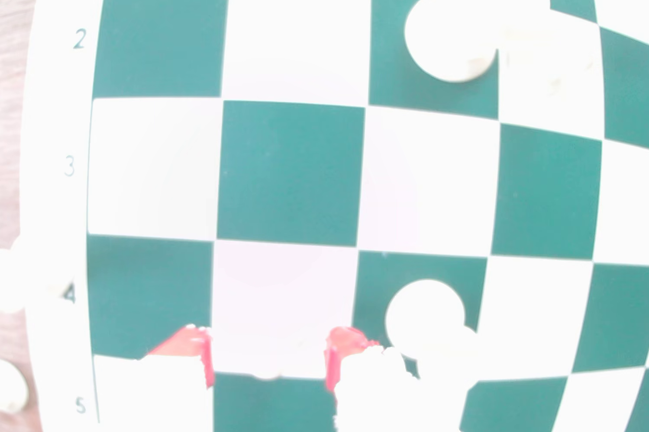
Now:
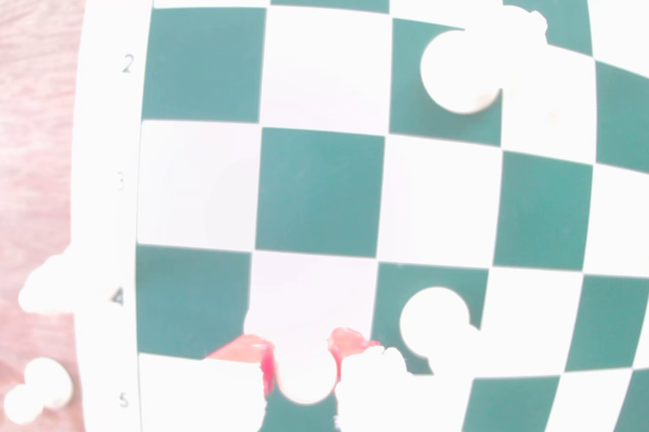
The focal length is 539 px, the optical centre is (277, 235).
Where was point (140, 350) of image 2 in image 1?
[94, 352]
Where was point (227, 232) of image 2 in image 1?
[185, 220]
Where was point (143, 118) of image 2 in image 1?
[95, 96]
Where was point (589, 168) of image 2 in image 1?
[598, 144]
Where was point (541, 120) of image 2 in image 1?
[543, 90]
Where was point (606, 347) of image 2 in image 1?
[618, 345]
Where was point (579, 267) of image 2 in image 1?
[588, 256]
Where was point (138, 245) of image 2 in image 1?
[89, 236]
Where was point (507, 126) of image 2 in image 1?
[505, 95]
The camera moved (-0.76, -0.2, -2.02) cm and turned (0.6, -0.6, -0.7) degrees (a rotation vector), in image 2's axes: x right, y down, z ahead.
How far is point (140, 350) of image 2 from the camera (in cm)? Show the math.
In image 1: (94, 352)
Lens distortion: too large to triangulate
Estimated depth ≈ 17.1 cm
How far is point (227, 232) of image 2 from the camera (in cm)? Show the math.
In image 1: (185, 220)
Lens distortion: small
Without the rotation = (185, 220) rotated by (-0.6, 0.6, 0.7) degrees = (191, 225)
Parallax in x = 191 − 227 = -36 px
Pixels from centre = 191 − 277 = -86 px
Depth = (focal length × move right − pixels from centre × move ahead) ÷ parallax = (539 × (-0.76) − (-86) × (-2.02)) ÷ (-36) = (-409.64 − 173.72) ÷ (-36) = -583.36 ÷ (-36) = 16.2 cm
